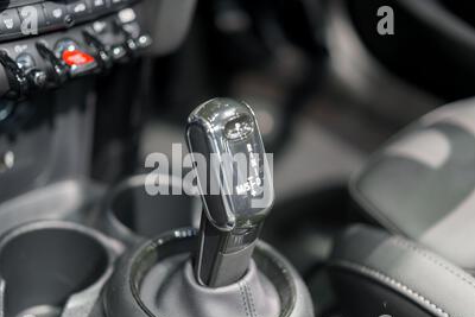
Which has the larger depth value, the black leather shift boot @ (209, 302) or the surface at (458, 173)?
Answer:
The surface at (458, 173)
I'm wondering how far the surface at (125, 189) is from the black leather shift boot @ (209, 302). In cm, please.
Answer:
23.2 centimetres
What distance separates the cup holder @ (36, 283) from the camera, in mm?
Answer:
917 millimetres
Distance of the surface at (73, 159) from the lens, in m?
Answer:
1.009 metres
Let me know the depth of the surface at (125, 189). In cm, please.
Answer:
98.2 centimetres
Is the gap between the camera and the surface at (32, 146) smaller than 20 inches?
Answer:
No
